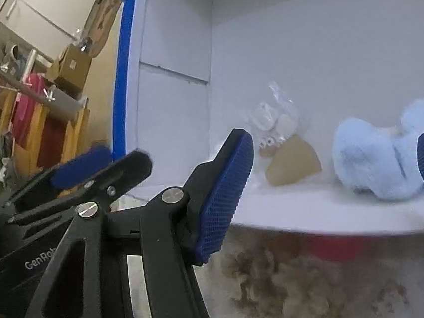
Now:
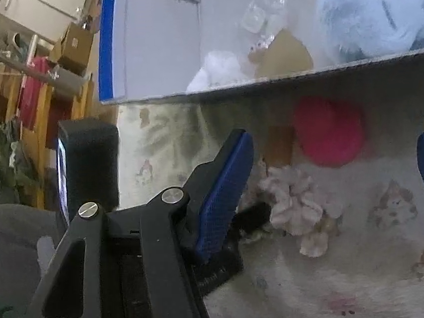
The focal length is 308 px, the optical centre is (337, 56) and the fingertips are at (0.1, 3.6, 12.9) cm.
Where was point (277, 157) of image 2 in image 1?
[285, 250]
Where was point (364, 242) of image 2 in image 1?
out of view
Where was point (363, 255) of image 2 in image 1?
out of view
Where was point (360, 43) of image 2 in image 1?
[372, 187]
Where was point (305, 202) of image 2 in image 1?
[313, 296]
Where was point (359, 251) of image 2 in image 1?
out of view
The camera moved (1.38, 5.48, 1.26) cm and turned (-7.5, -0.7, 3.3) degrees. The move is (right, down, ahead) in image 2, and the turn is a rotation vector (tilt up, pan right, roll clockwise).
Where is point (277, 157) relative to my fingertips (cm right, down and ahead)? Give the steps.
Same point in image 1: (285, 250)
Lens distortion: too large to triangulate
Estimated depth ≈ 22.6 cm
Right of the camera ≈ -4.6 cm
Down from the camera ≈ 7.8 cm
From the fingertips = (right, down, depth) - fingertips = (-4.6, 7.8, 22.6) - (0.1, 3.6, 12.9) = (-4.7, 4.2, 9.7) cm
If I closed now, would that point be between the fingertips? no
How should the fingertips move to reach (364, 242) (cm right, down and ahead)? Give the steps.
Same point in image 1: out of view, so can't triangulate
Estimated depth ≈ 17.7 cm
Right of the camera ≈ 1.8 cm
Down from the camera ≈ 12.3 cm
From the fingertips = (right, down, depth) - fingertips = (1.8, 12.3, 17.7) - (0.1, 3.6, 12.9) = (1.7, 8.7, 4.8) cm
If I closed now, would that point be between the fingertips? no
